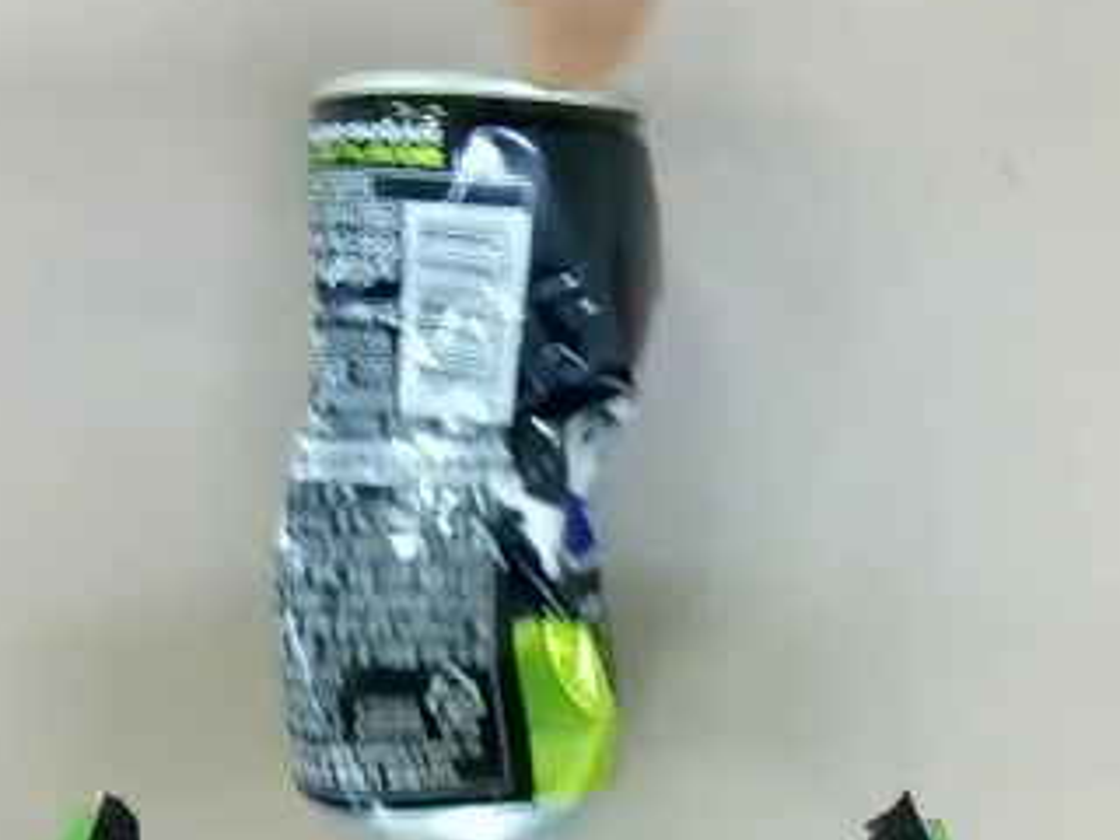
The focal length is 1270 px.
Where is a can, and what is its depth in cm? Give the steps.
Position in the image: (460, 495)
Edge pixels: (432, 836), (494, 83)
Apparent size = √((494 − 432)² + (836 − 83)²) = 756 px
True size ≈ 10.3 cm
Distance from the camera = focal length × true size ÷ apparent size = 1270 × 10.3 ÷ 756 = 17.3 cm
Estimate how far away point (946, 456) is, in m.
0.220
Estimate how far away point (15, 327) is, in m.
0.209
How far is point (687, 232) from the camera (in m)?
0.212
